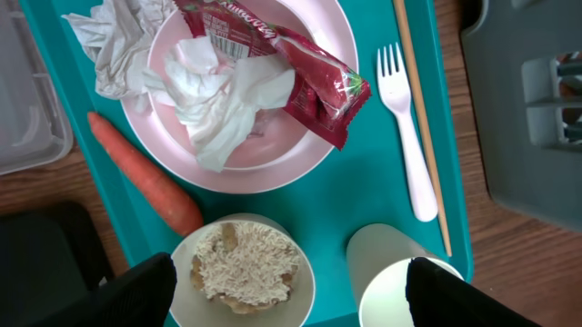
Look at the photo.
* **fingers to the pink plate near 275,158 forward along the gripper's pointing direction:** 0.122 m.
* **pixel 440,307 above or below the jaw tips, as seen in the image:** Below.
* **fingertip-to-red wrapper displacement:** 0.024 m right / 0.032 m up / 0.105 m forward.
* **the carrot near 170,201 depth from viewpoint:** 0.239 m.
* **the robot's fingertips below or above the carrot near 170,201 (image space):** Below.
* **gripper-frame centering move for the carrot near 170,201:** 0.098 m left / 0.060 m down.
